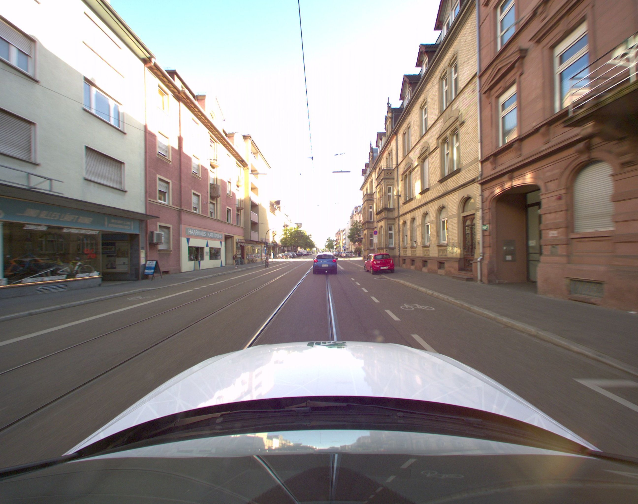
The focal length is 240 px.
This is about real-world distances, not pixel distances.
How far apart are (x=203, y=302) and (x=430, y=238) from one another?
13.5 m

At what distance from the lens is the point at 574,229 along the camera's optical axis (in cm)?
675

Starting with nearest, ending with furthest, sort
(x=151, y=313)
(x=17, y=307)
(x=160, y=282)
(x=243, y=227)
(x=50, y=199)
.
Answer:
(x=151, y=313) → (x=17, y=307) → (x=50, y=199) → (x=160, y=282) → (x=243, y=227)

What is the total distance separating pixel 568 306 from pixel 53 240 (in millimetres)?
23807

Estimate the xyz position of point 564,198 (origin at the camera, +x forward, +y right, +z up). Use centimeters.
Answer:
(681, 688, 147)

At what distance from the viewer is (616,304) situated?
5518 mm

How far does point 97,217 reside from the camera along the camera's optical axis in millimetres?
11667

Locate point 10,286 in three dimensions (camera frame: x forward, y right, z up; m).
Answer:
(8.41, -11.04, -1.24)

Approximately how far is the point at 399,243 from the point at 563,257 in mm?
14929

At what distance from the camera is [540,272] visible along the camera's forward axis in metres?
7.42

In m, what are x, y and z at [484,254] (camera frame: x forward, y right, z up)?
(10.21, 6.89, -0.16)

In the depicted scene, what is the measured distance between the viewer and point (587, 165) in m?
6.43

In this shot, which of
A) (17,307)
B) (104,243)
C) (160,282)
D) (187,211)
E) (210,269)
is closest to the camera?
(17,307)

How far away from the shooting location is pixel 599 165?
613 cm

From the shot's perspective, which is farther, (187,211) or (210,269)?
(210,269)

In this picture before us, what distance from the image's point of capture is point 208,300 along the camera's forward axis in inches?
308

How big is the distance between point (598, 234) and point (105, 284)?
19.7m

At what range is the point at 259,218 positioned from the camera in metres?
38.0

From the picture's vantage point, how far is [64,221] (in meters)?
10.2

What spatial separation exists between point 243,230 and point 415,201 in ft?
75.8

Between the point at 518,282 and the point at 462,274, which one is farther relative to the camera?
the point at 462,274

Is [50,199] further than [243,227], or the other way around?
[243,227]

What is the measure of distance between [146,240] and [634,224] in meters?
20.2
